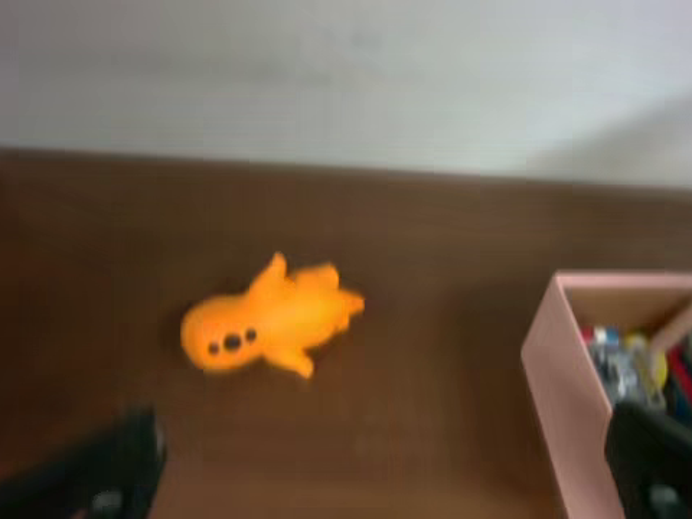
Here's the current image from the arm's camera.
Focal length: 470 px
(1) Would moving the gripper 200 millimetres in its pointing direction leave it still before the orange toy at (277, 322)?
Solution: yep
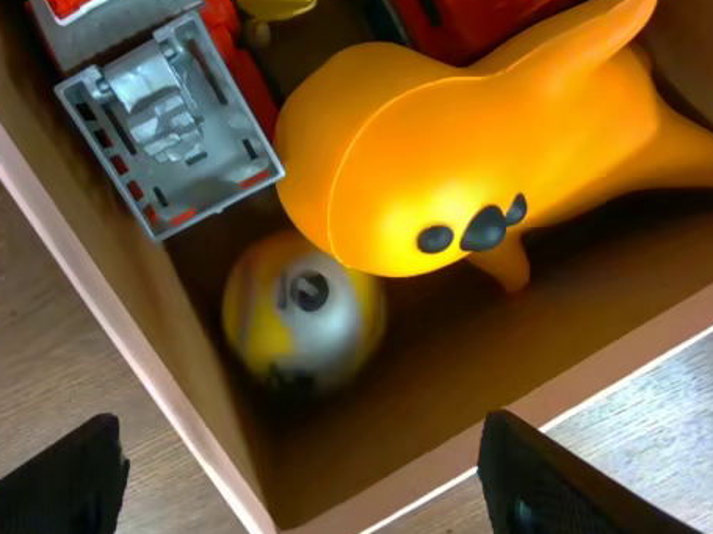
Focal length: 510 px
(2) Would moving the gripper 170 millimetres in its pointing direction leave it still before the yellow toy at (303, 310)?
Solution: nope
